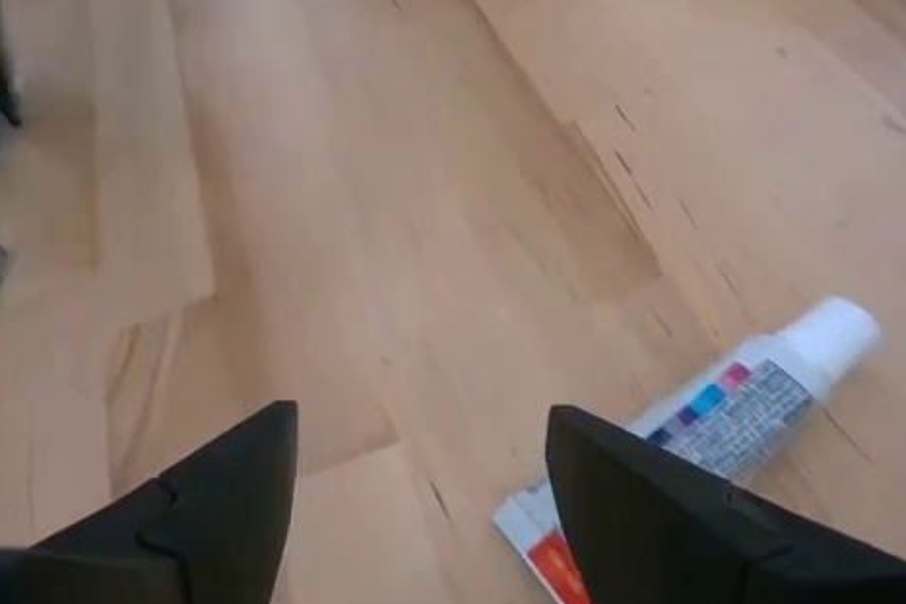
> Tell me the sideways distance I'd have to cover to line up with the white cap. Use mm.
It comes to 101mm to the right.
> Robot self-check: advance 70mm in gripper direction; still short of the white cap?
no
